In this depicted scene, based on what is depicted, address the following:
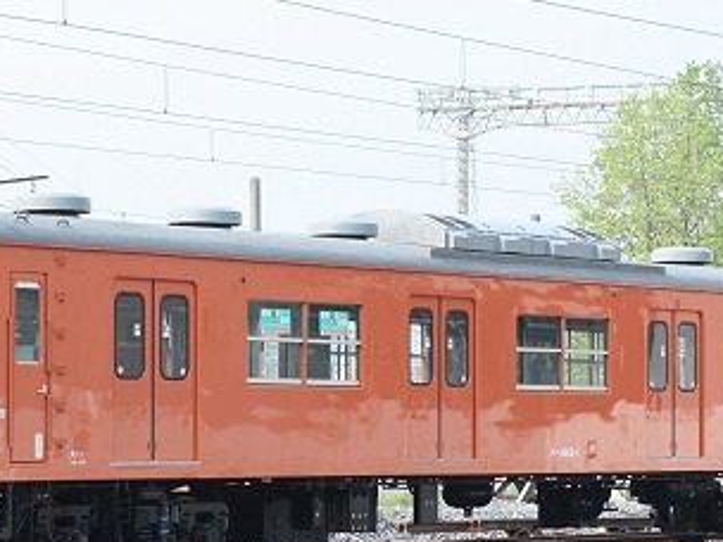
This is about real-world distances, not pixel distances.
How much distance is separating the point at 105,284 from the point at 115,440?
1363 mm

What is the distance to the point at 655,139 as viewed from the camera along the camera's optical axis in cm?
6782

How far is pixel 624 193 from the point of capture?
68.4 m

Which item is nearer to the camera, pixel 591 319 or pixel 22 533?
pixel 22 533

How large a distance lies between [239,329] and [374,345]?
173cm

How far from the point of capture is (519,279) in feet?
81.6

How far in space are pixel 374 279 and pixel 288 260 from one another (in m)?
1.12

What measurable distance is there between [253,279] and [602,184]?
47.3m

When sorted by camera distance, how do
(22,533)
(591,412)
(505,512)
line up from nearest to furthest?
(22,533)
(591,412)
(505,512)

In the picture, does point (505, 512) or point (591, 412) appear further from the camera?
point (505, 512)

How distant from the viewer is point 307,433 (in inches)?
891

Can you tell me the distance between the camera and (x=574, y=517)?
2697cm

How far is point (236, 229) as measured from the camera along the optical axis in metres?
22.8

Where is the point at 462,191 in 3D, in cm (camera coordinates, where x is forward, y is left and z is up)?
(5560, -232, 182)

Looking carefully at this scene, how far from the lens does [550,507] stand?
1059 inches

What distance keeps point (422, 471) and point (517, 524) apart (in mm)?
7789

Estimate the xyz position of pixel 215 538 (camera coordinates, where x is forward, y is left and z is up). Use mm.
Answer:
(22356, 1350, -2470)

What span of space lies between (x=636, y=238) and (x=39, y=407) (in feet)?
161

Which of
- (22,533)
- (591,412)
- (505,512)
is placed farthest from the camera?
(505,512)

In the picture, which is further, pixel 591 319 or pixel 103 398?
pixel 591 319

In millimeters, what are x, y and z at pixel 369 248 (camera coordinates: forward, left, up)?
(23427, -80, 218)

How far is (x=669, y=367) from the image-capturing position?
26.6 meters

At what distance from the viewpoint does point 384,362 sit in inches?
917
